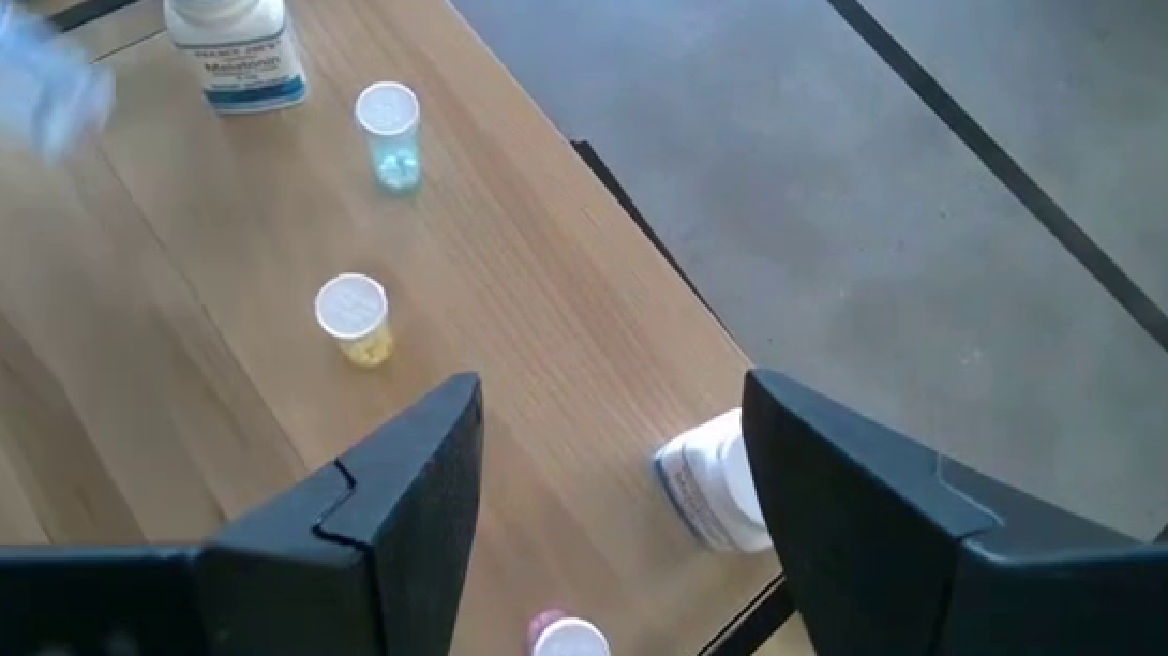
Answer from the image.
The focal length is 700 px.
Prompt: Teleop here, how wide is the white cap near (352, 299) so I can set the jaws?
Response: 0.026 metres

